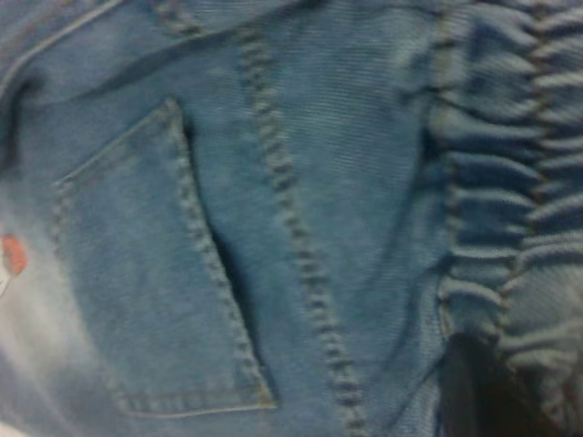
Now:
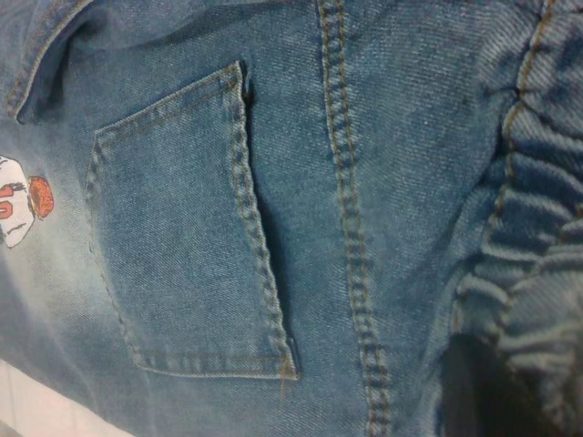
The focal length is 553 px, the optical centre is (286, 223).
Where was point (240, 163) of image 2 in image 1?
[188, 197]
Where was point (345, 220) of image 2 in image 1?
[294, 241]
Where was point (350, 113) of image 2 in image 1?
[280, 135]
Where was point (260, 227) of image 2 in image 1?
[218, 258]
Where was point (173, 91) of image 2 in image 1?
[119, 135]
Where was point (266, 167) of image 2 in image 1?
[213, 197]
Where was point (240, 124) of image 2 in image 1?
[184, 159]
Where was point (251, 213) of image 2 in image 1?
[206, 245]
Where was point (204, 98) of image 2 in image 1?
[148, 138]
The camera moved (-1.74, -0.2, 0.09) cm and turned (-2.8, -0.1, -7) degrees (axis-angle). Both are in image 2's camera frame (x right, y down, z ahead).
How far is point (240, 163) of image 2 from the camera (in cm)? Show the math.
Same point in image 1: (188, 197)
Lens distortion: small
Corrected for the turn = (188, 197) rotated by (2.8, 0.1, 7) degrees = (194, 158)
Shift in x = 194 - 240 = -46 px
Pixels from centre = 194 - 286 = -92 px
Depth = (focal length * move right - pixels from centre * move ahead) / shift = (553 * (-1.74) - (-92) * 0.09) / (-46) = (-962.22 - (-8.28)) / (-46) = -953.94 / (-46) = 20.7 cm
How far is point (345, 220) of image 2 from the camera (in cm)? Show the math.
Same point in image 1: (294, 241)
Lens distortion: small
Corrected for the turn = (294, 241) rotated by (2.8, 0.1, 7) degrees = (294, 215)
Shift in x = 294 - 345 = -51 px
Pixels from centre = 294 - 286 = 8 px
Depth = (focal length * move right - pixels from centre * move ahead) / shift = (553 * (-1.74) - 8 * 0.09) / (-51) = (-962.22 - 0.72) / (-51) = -962.94 / (-51) = 18.9 cm
